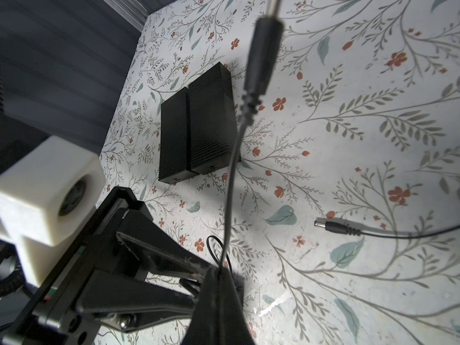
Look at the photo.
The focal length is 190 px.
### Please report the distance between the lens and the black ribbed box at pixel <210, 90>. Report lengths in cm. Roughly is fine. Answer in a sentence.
Looking through the camera, the black ribbed box at pixel <210, 90> is about 28 centimeters away.

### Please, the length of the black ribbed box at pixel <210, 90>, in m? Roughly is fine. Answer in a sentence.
Based on the photo, the length of the black ribbed box at pixel <210, 90> is estimated at 0.14 meters.

